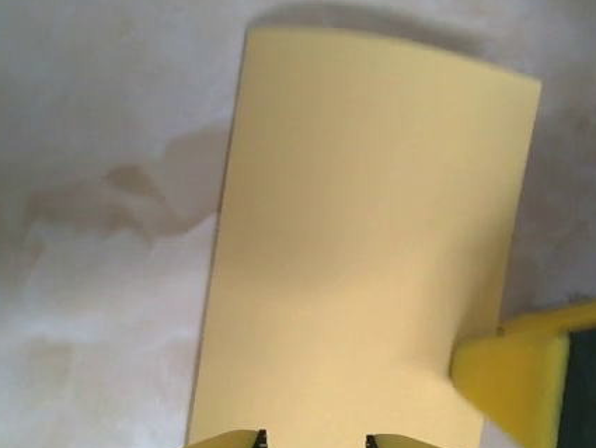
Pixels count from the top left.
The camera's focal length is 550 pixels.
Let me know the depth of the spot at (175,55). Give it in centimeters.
14.8 cm
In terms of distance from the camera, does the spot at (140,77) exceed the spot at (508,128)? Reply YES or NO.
NO
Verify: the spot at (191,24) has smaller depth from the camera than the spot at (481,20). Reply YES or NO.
YES
